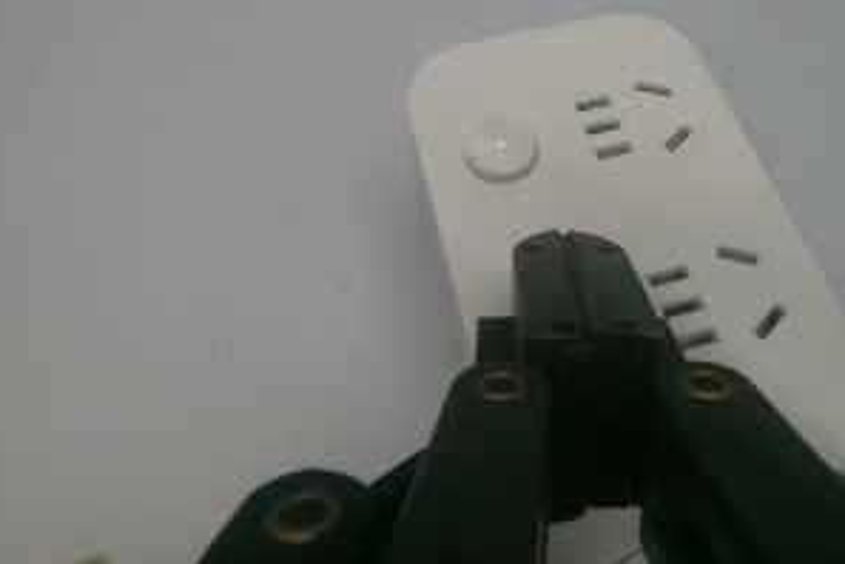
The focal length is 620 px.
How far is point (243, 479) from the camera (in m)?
0.13
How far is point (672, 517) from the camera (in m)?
0.07
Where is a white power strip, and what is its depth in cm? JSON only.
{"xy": [581, 138], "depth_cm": 13.8}
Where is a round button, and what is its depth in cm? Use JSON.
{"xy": [502, 141], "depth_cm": 13.4}
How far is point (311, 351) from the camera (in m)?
0.14
